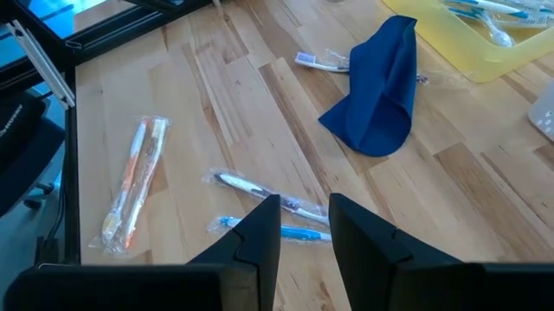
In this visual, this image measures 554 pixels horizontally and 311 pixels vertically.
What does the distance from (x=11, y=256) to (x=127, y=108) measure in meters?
1.50

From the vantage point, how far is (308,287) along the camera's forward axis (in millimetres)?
287

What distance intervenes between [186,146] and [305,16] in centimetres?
29.5

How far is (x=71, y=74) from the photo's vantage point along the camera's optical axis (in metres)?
0.53

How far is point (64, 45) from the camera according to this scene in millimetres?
518

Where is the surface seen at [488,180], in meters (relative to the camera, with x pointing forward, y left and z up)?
(0.299, -0.222, -0.027)

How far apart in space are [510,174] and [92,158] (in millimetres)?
553

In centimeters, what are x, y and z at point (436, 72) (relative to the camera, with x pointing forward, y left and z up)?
(37.2, -20.6, 11.0)

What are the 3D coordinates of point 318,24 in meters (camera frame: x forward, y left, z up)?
(0.462, -0.059, 0.217)

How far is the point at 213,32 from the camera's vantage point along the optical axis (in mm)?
510

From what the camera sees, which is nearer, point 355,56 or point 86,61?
point 355,56

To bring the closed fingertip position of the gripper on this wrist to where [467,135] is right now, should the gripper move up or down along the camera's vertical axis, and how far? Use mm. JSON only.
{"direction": "up", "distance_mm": 42}

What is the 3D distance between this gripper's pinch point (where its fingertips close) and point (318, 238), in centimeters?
20.9

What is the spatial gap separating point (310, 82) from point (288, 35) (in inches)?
4.37

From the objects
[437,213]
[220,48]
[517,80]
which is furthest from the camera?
[220,48]

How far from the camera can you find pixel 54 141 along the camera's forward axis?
0.97 meters

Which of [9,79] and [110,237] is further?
[9,79]

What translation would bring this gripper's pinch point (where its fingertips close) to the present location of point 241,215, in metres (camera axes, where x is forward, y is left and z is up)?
(0.228, 0.059, -0.054)

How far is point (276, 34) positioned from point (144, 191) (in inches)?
12.66

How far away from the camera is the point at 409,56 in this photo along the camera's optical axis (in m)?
0.36

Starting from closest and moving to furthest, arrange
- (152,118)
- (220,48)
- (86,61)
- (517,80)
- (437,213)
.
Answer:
1. (437,213)
2. (517,80)
3. (152,118)
4. (220,48)
5. (86,61)

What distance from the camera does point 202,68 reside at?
47.1 centimetres

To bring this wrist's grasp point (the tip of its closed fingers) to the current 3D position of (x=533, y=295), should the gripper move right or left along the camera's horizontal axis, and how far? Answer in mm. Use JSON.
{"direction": "right", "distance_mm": 22}

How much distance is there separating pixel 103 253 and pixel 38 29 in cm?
41.4

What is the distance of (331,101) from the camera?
1.272 ft

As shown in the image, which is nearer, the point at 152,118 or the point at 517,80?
the point at 517,80

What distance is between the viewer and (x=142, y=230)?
1.167 feet
